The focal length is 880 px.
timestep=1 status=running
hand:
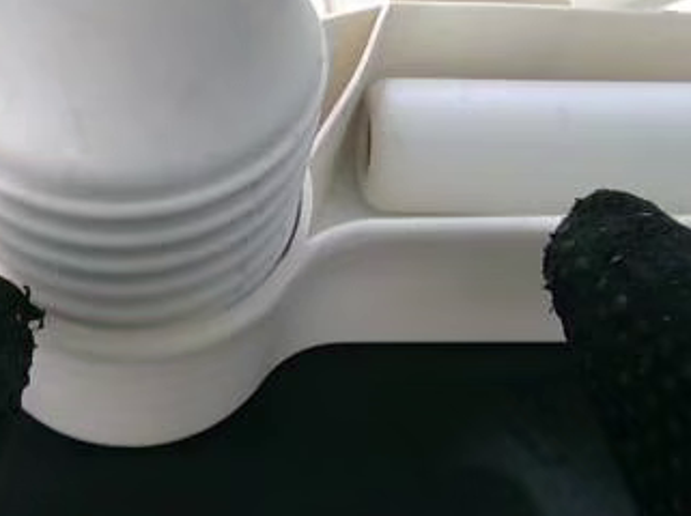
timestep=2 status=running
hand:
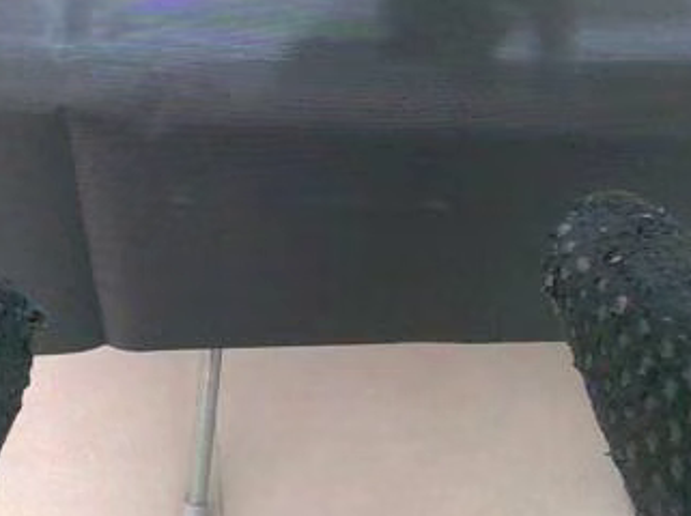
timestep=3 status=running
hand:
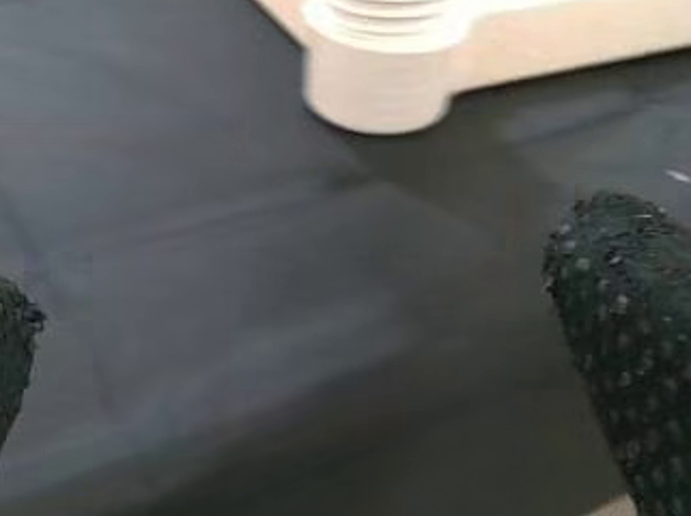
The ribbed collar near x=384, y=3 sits 0.301 m from the camera.
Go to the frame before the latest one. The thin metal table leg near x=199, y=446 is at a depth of 0.839 m.
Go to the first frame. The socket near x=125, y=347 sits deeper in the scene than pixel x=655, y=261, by 0.028 m.
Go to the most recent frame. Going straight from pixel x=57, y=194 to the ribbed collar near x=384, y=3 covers 0.129 m.
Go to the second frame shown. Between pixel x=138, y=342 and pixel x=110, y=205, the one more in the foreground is pixel x=110, y=205.
